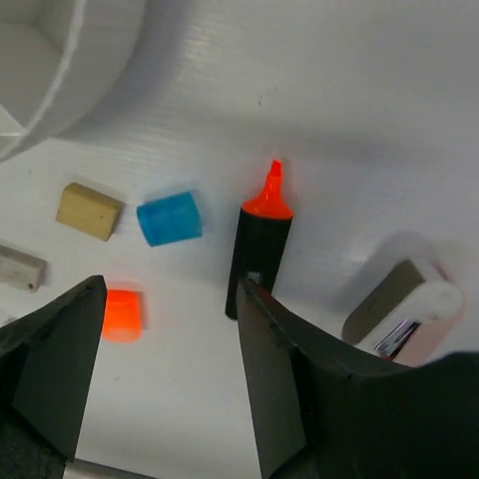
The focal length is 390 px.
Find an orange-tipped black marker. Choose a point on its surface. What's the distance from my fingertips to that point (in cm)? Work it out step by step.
Where the fingertips would meet: pixel (168, 287), depth ≈ 14.9 cm
Orange-tipped black marker: pixel (260, 254), depth ≈ 21.3 cm
Forward = object depth - fingertip depth = 21.3 - 14.9 = 6.4 cm
Right of the fingertips ≈ 4.7 cm
Down from the fingertips ≈ -0.9 cm
Distance = √(forward² + right² + down²) = √(6.4² + 4.7² + (-0.9)²) = 8.0 cm
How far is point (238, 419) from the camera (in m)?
0.290
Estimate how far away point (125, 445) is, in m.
0.323
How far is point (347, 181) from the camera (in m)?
0.202
